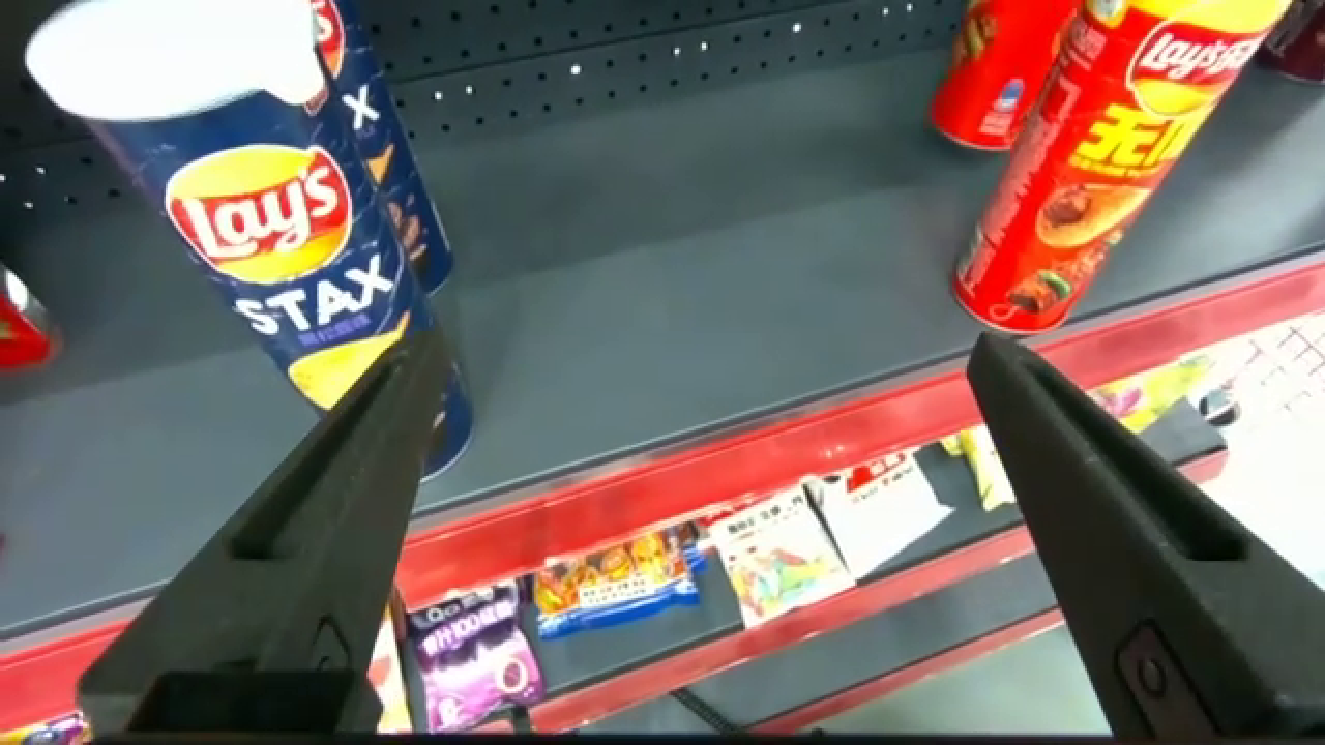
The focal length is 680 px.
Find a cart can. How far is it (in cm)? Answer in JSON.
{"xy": [1156, 52], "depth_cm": 26.3}
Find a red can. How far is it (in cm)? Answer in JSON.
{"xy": [1009, 34], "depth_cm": 39.7}
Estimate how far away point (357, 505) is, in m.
0.089
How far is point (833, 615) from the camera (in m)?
0.723
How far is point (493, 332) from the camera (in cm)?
38.7
